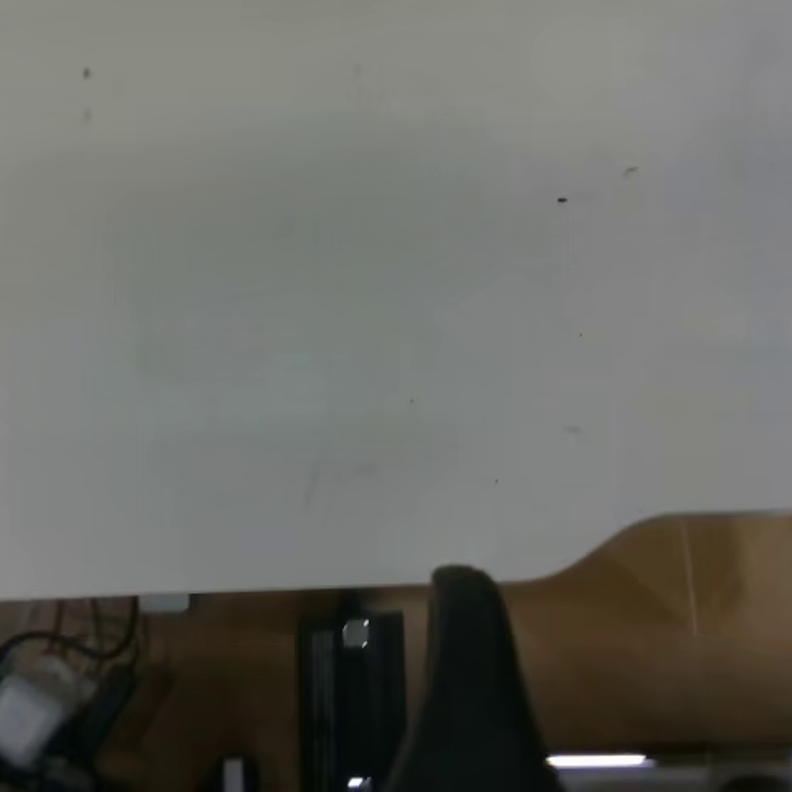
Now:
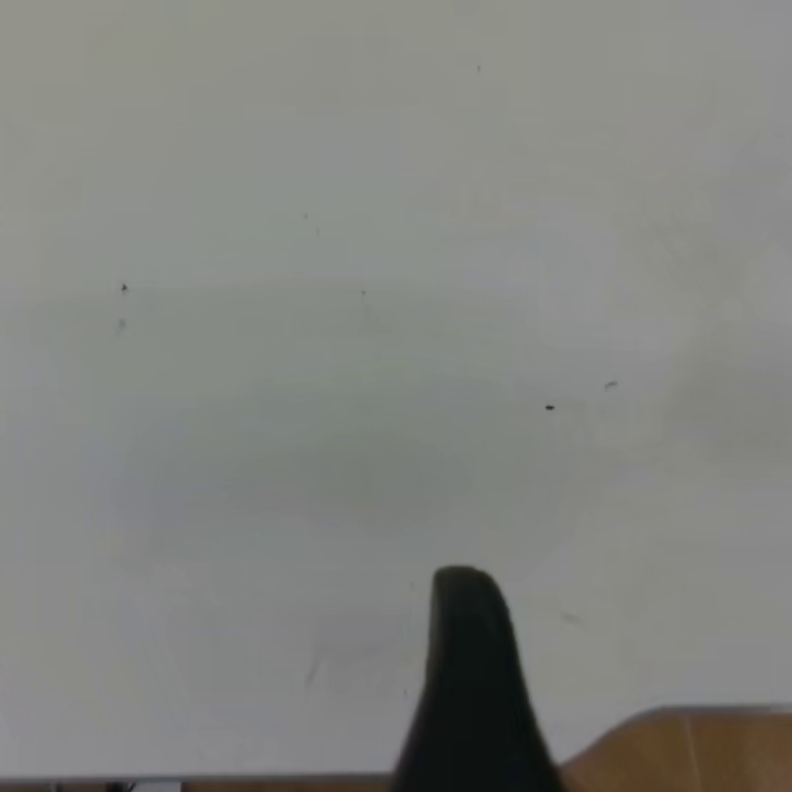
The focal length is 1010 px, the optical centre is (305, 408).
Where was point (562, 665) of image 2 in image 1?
[561, 477]
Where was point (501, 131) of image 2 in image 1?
out of view
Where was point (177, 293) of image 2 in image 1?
[147, 77]
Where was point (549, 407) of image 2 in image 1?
[560, 199]
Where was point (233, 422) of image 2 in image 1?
[218, 229]
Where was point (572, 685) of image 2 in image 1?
[570, 496]
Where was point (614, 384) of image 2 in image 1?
[630, 172]
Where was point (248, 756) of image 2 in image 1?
[250, 574]
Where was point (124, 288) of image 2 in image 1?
[87, 72]
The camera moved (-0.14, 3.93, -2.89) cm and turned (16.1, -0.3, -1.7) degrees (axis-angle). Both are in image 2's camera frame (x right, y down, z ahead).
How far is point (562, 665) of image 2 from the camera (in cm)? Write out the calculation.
Match in image 1: (561, 477)
Lens distortion: small
With the camera's turn undone = (561, 477) rotated by (-16.1, 0.3, 1.7) degrees = (576, 784)
Parallax in y = 784 - 665 = 119 px
Pixels from centre = 784 - 408 = 376 px
Depth = (focal length * move down - pixels from centre * move ahead) / parallax = (1010 * 3.93 - 376 * (-2.89)) / 119 = (3969.3 - (-1086.64)) / 119 = 5055.94 / 119 = 42.5 cm
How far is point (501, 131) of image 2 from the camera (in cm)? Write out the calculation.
Match in image 1: out of view, so can't triangulate
Depth ≈ 54.8 cm
